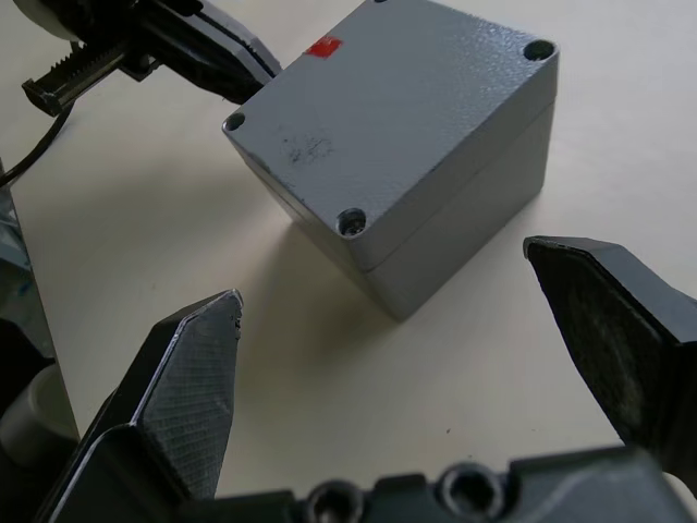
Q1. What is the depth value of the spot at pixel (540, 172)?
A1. 15 cm

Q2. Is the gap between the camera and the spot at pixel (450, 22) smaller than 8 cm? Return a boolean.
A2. False

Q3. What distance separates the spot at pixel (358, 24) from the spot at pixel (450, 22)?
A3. 3 cm

